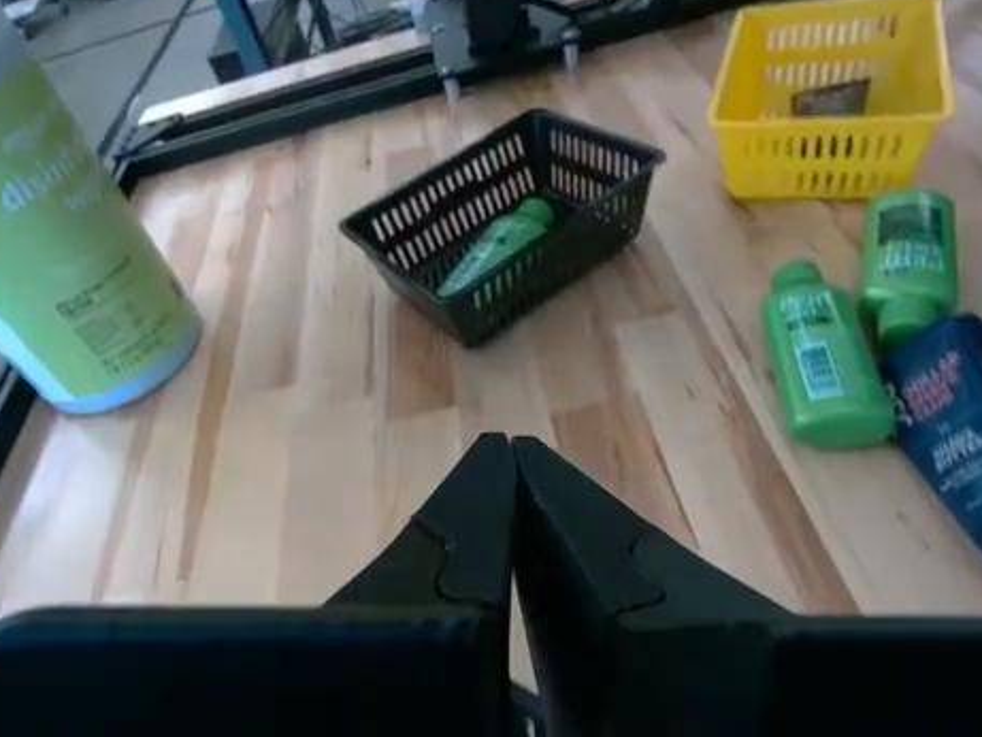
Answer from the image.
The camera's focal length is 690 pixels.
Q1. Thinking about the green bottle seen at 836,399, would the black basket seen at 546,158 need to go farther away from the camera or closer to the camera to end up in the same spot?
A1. closer

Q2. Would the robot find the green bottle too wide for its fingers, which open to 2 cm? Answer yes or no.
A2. yes

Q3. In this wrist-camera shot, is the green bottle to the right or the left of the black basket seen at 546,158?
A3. right

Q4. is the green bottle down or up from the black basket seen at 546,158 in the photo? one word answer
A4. down

